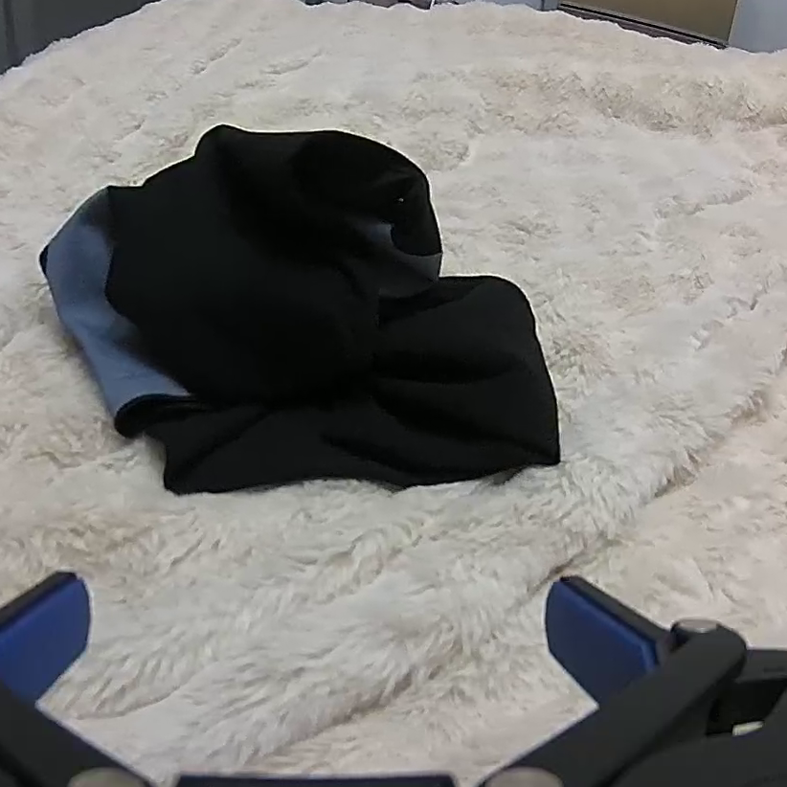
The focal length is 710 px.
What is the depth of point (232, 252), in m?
0.341
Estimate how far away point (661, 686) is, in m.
0.071
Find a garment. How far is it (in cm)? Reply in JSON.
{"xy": [262, 314], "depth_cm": 32.6}
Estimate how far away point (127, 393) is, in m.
0.330
